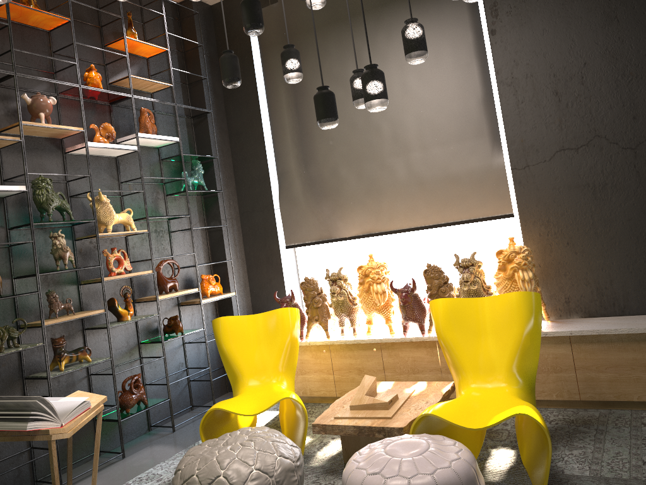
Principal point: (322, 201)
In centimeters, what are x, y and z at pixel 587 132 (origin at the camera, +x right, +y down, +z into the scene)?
(187, -49, 395)

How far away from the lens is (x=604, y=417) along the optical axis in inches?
136

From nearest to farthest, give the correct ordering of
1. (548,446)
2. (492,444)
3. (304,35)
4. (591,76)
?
(548,446)
(492,444)
(591,76)
(304,35)

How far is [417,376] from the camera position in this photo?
4177 millimetres

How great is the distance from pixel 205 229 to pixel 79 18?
2.17m

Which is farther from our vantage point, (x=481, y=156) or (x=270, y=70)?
(x=270, y=70)

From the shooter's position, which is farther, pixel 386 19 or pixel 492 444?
pixel 386 19

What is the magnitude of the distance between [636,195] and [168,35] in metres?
4.34

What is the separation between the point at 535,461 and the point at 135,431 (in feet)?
10.1

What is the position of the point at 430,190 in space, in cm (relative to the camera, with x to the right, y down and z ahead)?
(91, -10, 473)

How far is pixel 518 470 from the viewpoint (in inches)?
115

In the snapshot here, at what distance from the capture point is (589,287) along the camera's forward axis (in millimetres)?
3957

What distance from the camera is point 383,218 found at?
4.95 meters

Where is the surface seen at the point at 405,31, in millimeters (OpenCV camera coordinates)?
(439, -903, 2953)

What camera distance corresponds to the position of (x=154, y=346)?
15.6 ft

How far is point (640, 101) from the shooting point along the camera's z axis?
3783 mm

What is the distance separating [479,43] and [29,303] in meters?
3.91

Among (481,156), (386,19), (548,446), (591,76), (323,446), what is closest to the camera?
(548,446)

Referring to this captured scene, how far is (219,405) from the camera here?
11.3 feet

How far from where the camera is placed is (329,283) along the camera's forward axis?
449cm

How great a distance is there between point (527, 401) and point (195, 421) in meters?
2.81

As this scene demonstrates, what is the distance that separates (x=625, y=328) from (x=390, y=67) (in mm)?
2753

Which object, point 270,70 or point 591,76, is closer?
point 591,76
